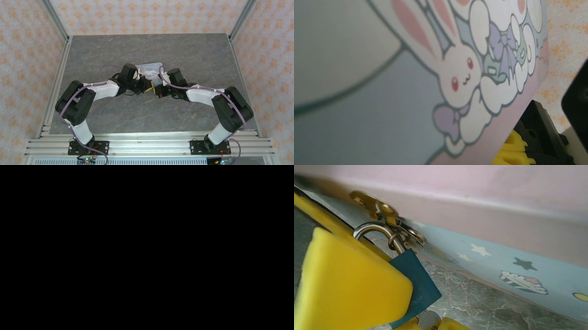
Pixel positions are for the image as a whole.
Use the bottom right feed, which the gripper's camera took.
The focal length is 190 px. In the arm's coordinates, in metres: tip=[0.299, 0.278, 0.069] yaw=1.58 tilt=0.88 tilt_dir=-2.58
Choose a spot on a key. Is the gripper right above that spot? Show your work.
Key: pixel (429, 321)
Where the gripper would land: (434, 328)
Error right in the picture ≈ 0.003 m
Error up in the picture ≈ 0.004 m
Picture right, in the arm's axes = (cos(yaw), sin(yaw)) = (cos(1.58), sin(1.58)) = (-0.009, 1.000)
Picture up, in the arm's axes = (-sin(yaw), cos(yaw)) = (-1.000, -0.009)
Move = error right * picture right + error up * picture up = 0.003 * (-0.009, 1.000) + 0.004 * (-1.000, -0.009) = (-0.004, 0.003) m
Target = tip + move = (0.299, 0.278) + (-0.004, 0.003) = (0.295, 0.281) m
Distance to move = sqrt((-0.004)^2 + 0.003^2) = 0.005 m
Lined up (within 0.02 m)? 0.005 < 0.02, so yes
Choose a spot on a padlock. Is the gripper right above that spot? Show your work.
Padlock: pixel (419, 283)
Where the gripper would land: (434, 328)
Error right in the picture ≈ 0.007 m (measured in the arm's xy plane; from this camera angle, the point appears left of the landing spot)
Error up in the picture ≈ 0.019 m
Picture right, in the arm's axes = (cos(yaw), sin(yaw)) = (cos(1.58), sin(1.58)) = (-0.009, 1.000)
Picture up, in the arm's axes = (-sin(yaw), cos(yaw)) = (-1.000, -0.009)
Move = error right * picture right + error up * picture up = 0.007 * (-0.009, 1.000) + 0.019 * (-1.000, -0.009) = (-0.019, 0.007) m
Target = tip + move = (0.299, 0.278) + (-0.019, 0.007) = (0.280, 0.285) m
Distance to move = sqrt((-0.019)^2 + 0.007^2) = 0.02025 m
Lined up (within 0.02 m)? 0.02025 >= 0.02, so no
